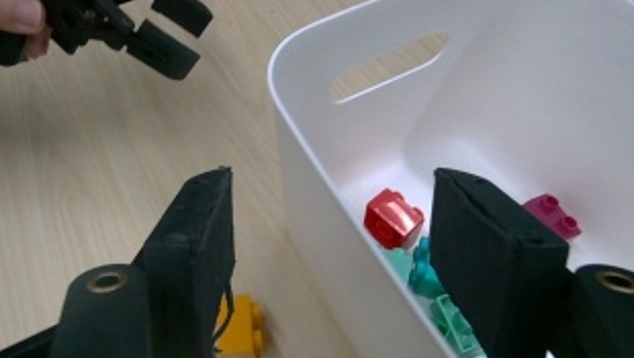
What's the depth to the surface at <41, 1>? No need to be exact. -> 230 mm
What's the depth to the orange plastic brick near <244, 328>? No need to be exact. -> 242 mm
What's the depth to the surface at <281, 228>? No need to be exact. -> 312 mm
